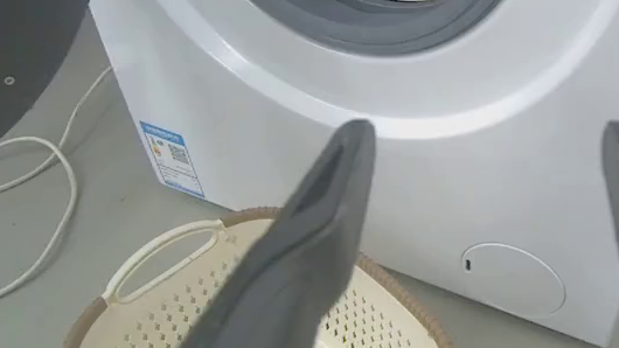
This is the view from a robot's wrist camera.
Given the spot at (82, 180) and the spot at (531, 153), return the one closer to the camera.

spot at (531, 153)

How far into the scene is the spot at (74, 256), counting from the camera? In millimetres, please. A rough figure will do. Just the number.

839

Is the spot at (320, 229) located more distant from the camera compared to the spot at (21, 319)? (Y/N)

N

Report the depth value at the spot at (450, 30). In millimetres, please. A rough figure will do. Just the number.

448

How far is the spot at (424, 151) from me, looking through this camera? In millimetres, please. A rough figure will do. Just the number.

529

